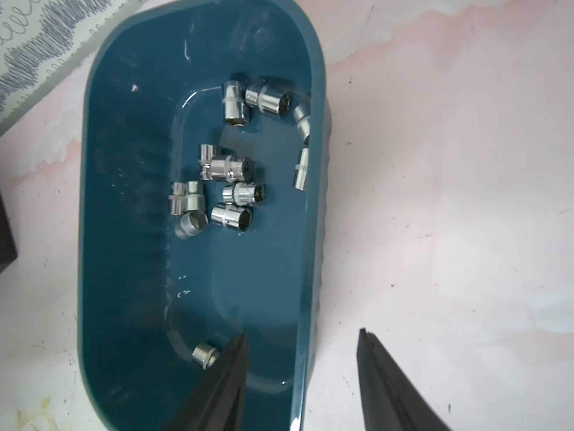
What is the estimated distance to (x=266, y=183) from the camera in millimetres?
186

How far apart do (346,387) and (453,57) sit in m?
0.210

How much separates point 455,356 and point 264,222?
0.147m

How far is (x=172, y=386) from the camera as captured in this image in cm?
19.5

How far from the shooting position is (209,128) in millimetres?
204

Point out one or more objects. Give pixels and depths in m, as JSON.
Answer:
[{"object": "lone socket", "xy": [205, 354], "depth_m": 0.205}, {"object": "box", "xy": [88, 224], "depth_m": 0.172}]

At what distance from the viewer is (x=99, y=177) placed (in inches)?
6.87

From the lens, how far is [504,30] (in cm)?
12.6

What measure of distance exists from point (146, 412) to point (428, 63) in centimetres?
28.3

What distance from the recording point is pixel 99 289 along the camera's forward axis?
181 millimetres

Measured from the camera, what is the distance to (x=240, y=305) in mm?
202

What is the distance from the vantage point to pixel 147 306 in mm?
213

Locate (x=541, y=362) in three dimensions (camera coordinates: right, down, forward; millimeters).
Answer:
(138, 74, 125)

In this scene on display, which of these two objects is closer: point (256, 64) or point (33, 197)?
point (256, 64)

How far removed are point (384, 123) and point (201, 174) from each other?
0.139 m

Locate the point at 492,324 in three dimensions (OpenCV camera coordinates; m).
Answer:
(0.118, 0.058, 0.133)

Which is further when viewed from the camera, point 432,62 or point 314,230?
point 432,62

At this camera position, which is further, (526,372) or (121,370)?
(121,370)
